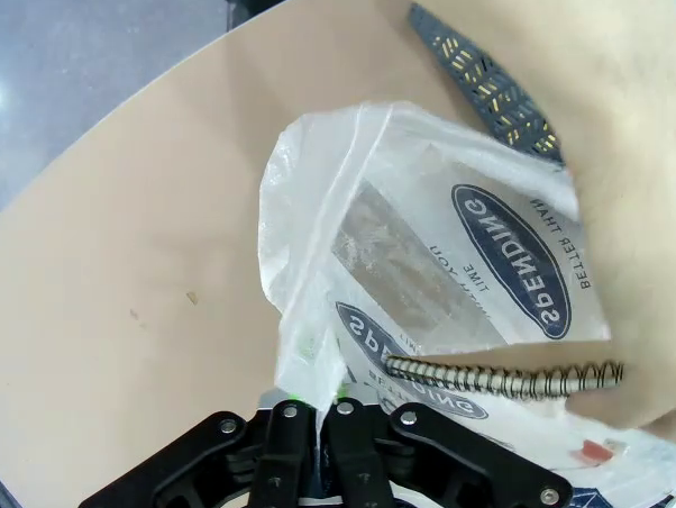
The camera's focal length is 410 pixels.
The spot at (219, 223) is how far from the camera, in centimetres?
34.7 centimetres
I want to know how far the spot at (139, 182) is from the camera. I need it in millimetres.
337 millimetres
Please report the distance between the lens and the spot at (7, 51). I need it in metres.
1.102 metres
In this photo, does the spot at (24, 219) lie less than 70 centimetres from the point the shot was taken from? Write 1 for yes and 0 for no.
1
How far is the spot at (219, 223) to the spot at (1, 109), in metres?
1.517 metres
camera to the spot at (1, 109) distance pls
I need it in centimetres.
111.4 centimetres
